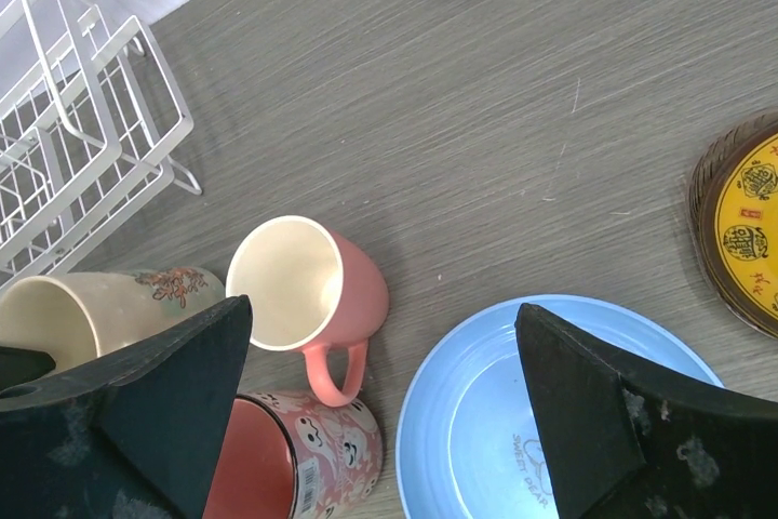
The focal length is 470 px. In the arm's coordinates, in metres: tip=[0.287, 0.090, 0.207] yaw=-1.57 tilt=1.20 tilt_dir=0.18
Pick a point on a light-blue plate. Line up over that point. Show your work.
Light-blue plate: at (471, 462)
Going straight down, the gripper lands at: (495, 355)
Gap right in the picture ≈ -0.021 m
Gap up in the picture ≈ -0.068 m
Picture right, in the arm's axes = (cos(yaw), sin(yaw)) = (cos(-1.57), sin(-1.57)) = (0.001, -1.000)
Picture up, in the arm's axes = (-sin(yaw), cos(yaw)) = (1.000, 0.001)
Move = gap right × picture right + gap up × picture up = -0.021 × (0.001, -1.000) + (-0.068) × (1.000, 0.001) = (-0.068, 0.021) m
Target = tip + move = (0.287, 0.090) + (-0.068, 0.021) = (0.219, 0.111) m
Length of the move = √((-0.068)² + 0.021²) = 0.071 m
Already lined up (within 0.02 m)? 0.071 ≥ 0.02, so no
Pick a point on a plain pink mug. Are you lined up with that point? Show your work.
Plain pink mug: at (308, 278)
Going straight down, the gripper lands at: (495, 355)
Gap right in the picture ≈ -0.133 m
Gap up in the picture ≈ 0.058 m
Picture right, in the arm's axes = (cos(yaw), sin(yaw)) = (cos(-1.57), sin(-1.57)) = (0.001, -1.000)
Picture up, in the arm's axes = (-sin(yaw), cos(yaw)) = (1.000, 0.001)
Move = gap right × picture right + gap up × picture up = -0.133 × (0.001, -1.000) + 0.058 × (1.000, 0.001) = (0.058, 0.133) m
Target = tip + move = (0.287, 0.090) + (0.058, 0.133) = (0.345, 0.223) m
Length of the move = √(0.058² + 0.133²) = 0.145 m
Lined up (within 0.02 m)? 0.145 ≥ 0.02, so no
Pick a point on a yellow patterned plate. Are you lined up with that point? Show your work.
Yellow patterned plate: at (769, 216)
Going straight down, the gripper lands at: (495, 355)
Gap right in the picture ≈ 0.164 m
Gap up in the picture ≈ 0.076 m
Picture right, in the arm's axes = (cos(yaw), sin(yaw)) = (cos(-1.57), sin(-1.57)) = (0.001, -1.000)
Picture up, in the arm's axes = (-sin(yaw), cos(yaw)) = (1.000, 0.001)
Move = gap right × picture right + gap up × picture up = 0.164 × (0.001, -1.000) + 0.076 × (1.000, 0.001) = (0.076, -0.164) m
Target = tip + move = (0.287, 0.090) + (0.076, -0.164) = (0.363, -0.074) m
Length of the move = √(0.076² + (-0.164)²) = 0.181 m
Lined up (within 0.02 m)? 0.181 ≥ 0.02, so no
